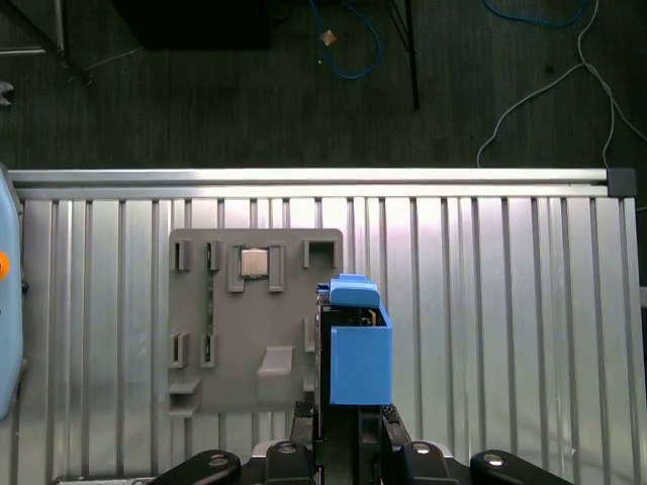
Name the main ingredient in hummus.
Chickpeas.
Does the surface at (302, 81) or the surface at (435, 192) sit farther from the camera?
the surface at (302, 81)
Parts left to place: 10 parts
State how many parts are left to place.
There are 10 parts left to place.
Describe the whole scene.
A gripper with a bright blue part reaches in from the bottom of the view over a grooved metal table. A grey plate with raised holders sits on the table, and a rounded light blue object is partly visible at the left edge. Beyond the table is a dark floor with some loose cables.
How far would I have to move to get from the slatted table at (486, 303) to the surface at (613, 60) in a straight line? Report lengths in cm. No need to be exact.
145 centimetres
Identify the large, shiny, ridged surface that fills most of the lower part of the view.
It is a metal tabletop with parallel grooves.
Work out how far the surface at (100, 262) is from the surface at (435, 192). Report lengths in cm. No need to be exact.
42 centimetres
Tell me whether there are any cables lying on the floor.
Yes, there are.
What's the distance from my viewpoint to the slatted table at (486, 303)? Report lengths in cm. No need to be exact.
50 centimetres
